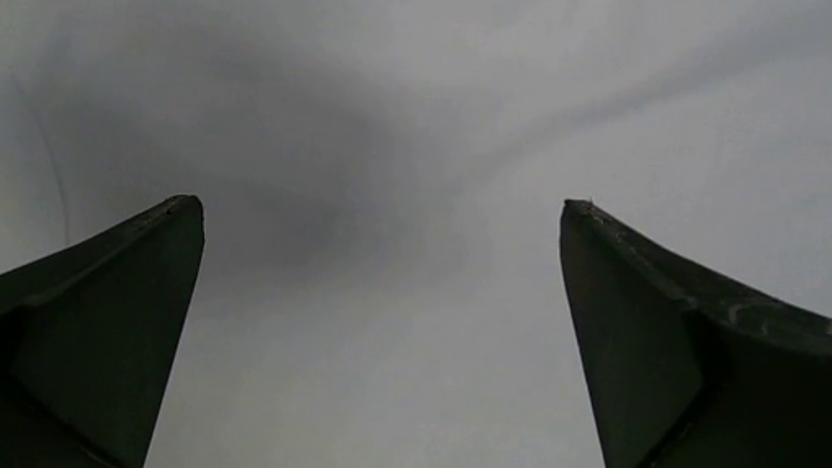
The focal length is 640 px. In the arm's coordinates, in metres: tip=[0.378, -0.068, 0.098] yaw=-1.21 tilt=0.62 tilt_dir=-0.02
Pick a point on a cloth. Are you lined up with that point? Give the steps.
Cloth: pixel (280, 36)
Where the gripper would land if it went straight down: (327, 114)
Gap right in the picture ≈ -0.015 m
Gap up in the picture ≈ 0.029 m
Picture right, in the arm's axes = (cos(yaw), sin(yaw)) = (cos(-1.21), sin(-1.21)) = (0.353, -0.936)
Picture up, in the arm's axes = (-sin(yaw), cos(yaw)) = (0.936, 0.353)
Move = gap right × picture right + gap up × picture up = -0.015 × (0.353, -0.936) + 0.029 × (0.936, 0.353) = (0.022, 0.024) m
Target = tip + move = (0.378, -0.068) + (0.022, 0.024) = (0.400, -0.044) m
Distance to move = √(0.022² + 0.024²) = 0.033 m
Lined up (within 0.02 m)? 0.033 ≥ 0.02, so no
